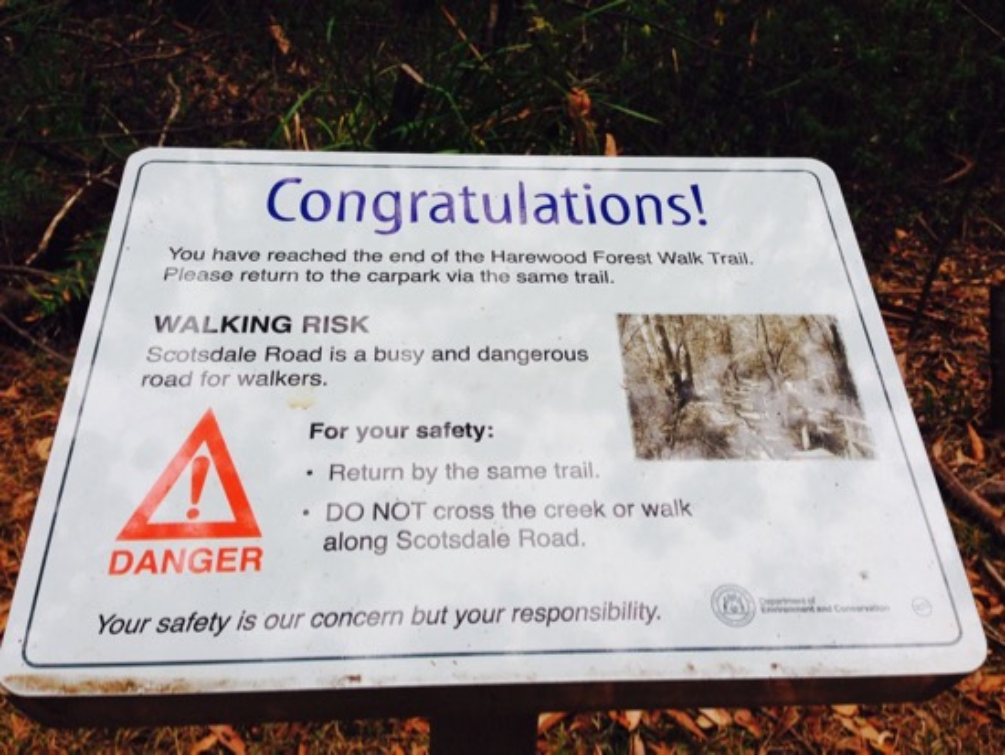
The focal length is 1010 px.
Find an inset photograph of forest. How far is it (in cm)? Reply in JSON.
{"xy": [740, 388], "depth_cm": 74.1}
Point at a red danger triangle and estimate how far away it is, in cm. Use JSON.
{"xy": [196, 487], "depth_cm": 68.1}
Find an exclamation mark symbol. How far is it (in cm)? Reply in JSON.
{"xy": [198, 483], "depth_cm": 68.2}
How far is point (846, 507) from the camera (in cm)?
69.5
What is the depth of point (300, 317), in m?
0.754
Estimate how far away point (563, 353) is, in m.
0.753
